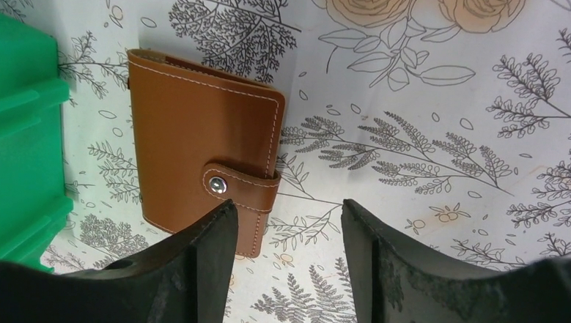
- nearer item, the spot at (566, 162) vs the spot at (26, 135): spot at (566, 162)
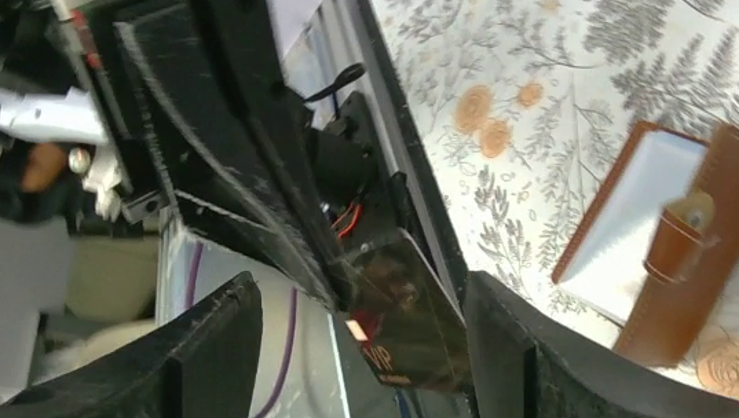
- nearer item, the spot at (30, 25) vs the spot at (121, 384): spot at (121, 384)
